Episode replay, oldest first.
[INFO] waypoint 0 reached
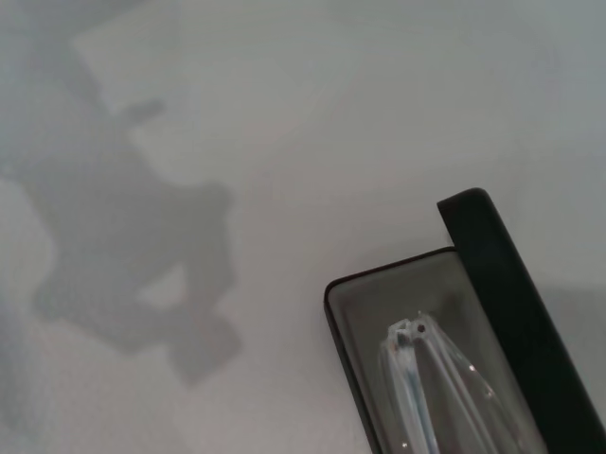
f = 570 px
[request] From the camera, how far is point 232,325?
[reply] I'd say 9.7 in.
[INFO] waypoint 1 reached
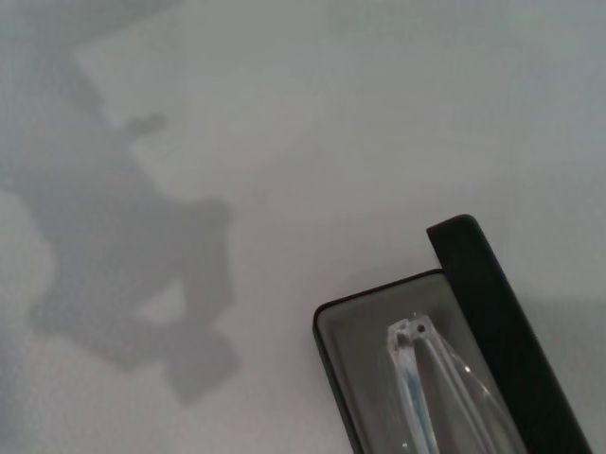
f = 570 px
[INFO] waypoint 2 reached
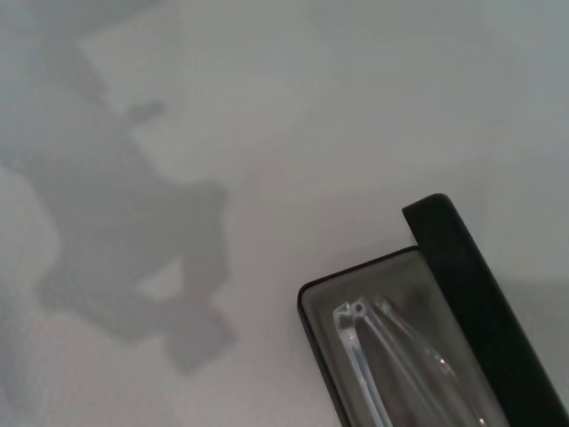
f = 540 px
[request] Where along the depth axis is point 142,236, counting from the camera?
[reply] Point 142,236 sits about 10.2 in away.
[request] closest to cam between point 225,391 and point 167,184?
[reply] Point 225,391 is closer.
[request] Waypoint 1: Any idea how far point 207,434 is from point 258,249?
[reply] Around 3.3 in.
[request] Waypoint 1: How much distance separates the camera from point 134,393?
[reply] Around 9.3 in.
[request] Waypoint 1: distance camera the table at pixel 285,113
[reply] 11.9 in.
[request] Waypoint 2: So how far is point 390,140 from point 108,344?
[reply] About 6.9 in.
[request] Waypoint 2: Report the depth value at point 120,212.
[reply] It's about 10.4 in away.
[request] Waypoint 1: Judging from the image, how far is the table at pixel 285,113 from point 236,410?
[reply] The distance is about 6.0 in.
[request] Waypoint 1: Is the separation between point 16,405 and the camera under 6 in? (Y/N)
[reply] N
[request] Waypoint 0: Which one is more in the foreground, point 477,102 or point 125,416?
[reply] Point 125,416 sits closer.
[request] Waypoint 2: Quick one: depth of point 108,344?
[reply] Point 108,344 sits about 9.3 in away.
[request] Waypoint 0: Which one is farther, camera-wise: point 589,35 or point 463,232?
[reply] It's point 589,35.
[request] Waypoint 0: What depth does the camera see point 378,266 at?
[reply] About 10.3 in from the camera.
